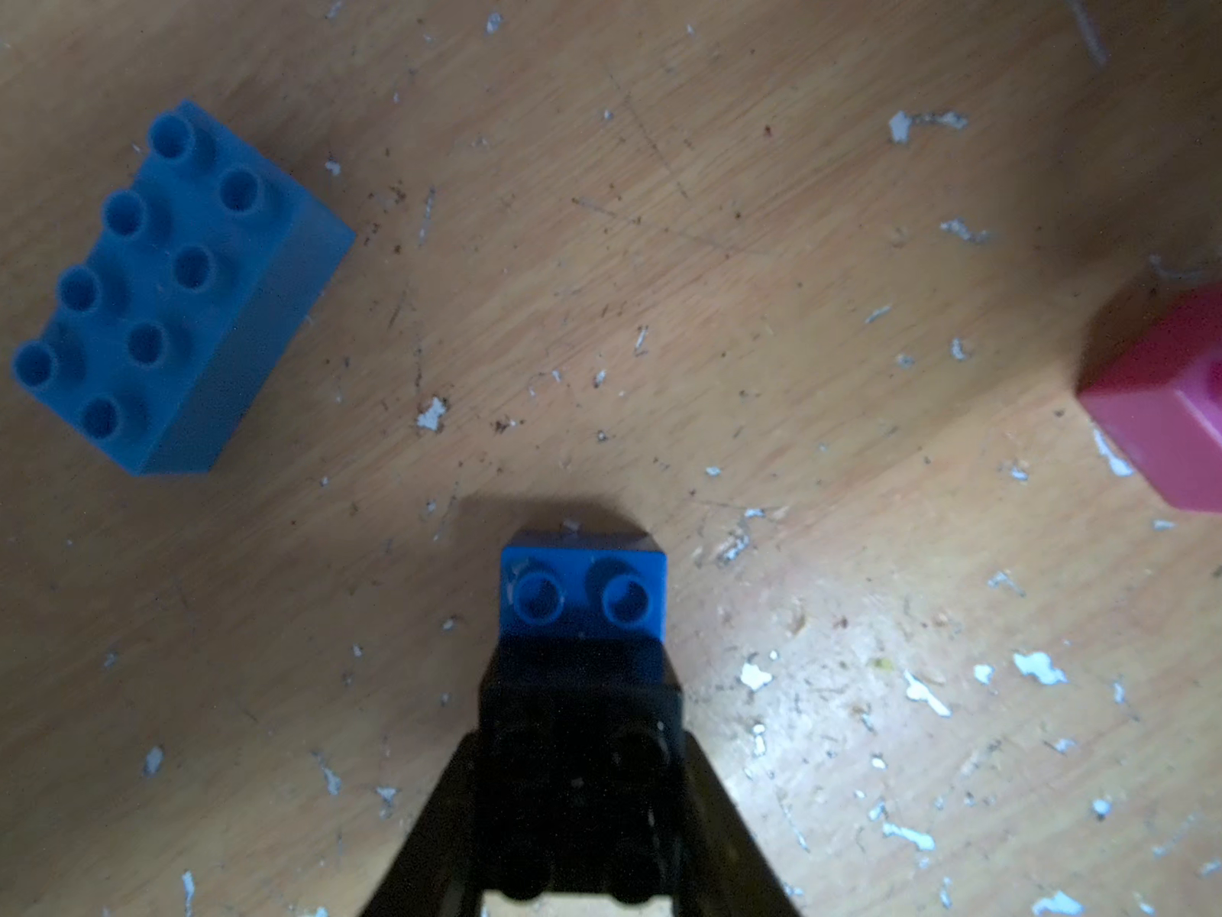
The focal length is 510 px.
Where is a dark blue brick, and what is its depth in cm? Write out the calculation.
Position in the image: (185, 300)
Opposite edges: (90, 440), (267, 160)
Size in the image = sqrt((267 - 90)**2 + (440 - 160)**2) = 331 px
True size ~ 5.7 cm
Depth = focal length * true size / size in the image = 510 * 5.7 / 331 = 8.8 cm
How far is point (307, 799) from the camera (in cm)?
11.7
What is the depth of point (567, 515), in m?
0.112
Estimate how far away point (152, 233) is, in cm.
9.1
